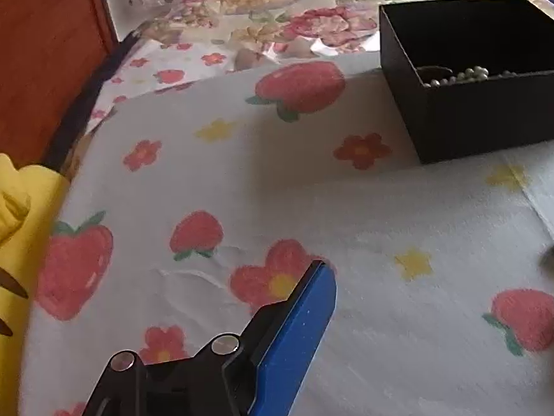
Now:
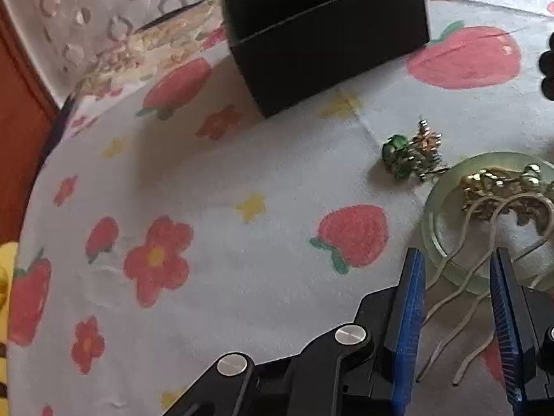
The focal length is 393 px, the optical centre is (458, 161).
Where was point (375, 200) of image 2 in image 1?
[548, 288]
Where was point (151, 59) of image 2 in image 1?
[226, 24]
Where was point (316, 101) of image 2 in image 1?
[479, 164]
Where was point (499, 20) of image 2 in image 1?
out of view
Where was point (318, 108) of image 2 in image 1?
[482, 172]
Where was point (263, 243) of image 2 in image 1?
[430, 307]
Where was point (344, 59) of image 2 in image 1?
[516, 130]
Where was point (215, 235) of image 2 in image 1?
[367, 284]
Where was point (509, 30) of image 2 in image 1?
out of view
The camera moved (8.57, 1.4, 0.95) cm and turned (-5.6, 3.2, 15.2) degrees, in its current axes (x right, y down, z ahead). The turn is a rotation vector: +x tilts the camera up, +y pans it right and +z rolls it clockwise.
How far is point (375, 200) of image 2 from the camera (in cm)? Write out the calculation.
In image 1: (548, 288)
Lens distortion: too large to triangulate
Estimated depth ≈ 18.1 cm
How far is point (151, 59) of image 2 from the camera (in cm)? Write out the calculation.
In image 1: (226, 24)
Lens distortion: too large to triangulate
Estimated depth ≈ 88.3 cm
